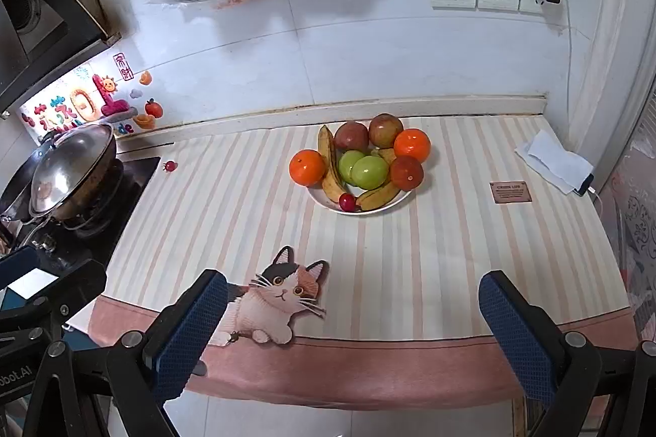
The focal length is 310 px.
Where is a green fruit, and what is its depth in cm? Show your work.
Pixel: (369, 173)
Edges: (354, 164), (385, 180)
Span in pixels = sqrt((385 - 354)^2 + (180 - 164)^2) = 35 px
Real span ≈ 5.8 cm
Depth = focal length * real span / span in pixels = 310 * 5.8 / 35 = 51.4 cm
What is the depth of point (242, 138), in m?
0.746
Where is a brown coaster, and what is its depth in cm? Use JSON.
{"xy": [506, 191], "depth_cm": 53.7}
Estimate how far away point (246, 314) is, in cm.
42.2
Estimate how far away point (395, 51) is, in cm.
60.6
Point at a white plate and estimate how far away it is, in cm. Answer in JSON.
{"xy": [316, 193], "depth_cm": 55.5}
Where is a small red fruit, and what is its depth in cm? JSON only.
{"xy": [347, 200], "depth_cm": 52.0}
